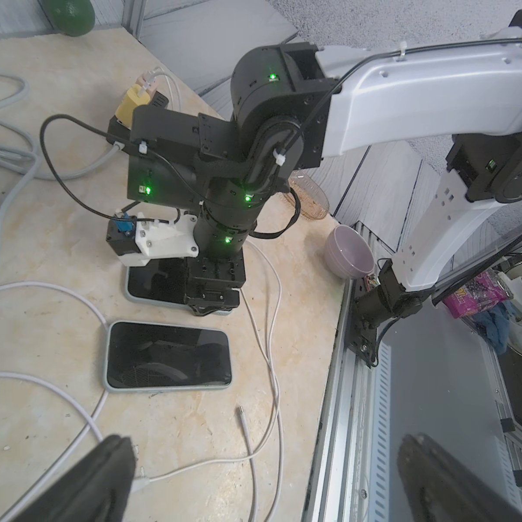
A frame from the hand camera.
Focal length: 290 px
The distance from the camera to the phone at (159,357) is 33.4 cm.
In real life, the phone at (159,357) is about 14.4 cm long.
